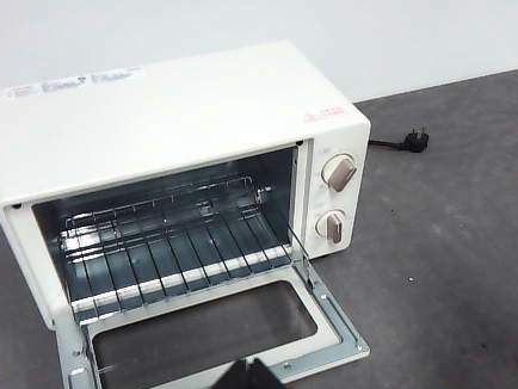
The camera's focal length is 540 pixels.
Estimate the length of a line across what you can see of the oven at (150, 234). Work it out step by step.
Real size ≈ 35.3 cm
Edge pixels: (24, 276), (363, 164)
Size in pixels = √((363 − 24)² + (276 − 164)²) = 357 px
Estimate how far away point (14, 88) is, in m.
0.590
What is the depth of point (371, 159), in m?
0.841
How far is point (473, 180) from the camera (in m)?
0.799
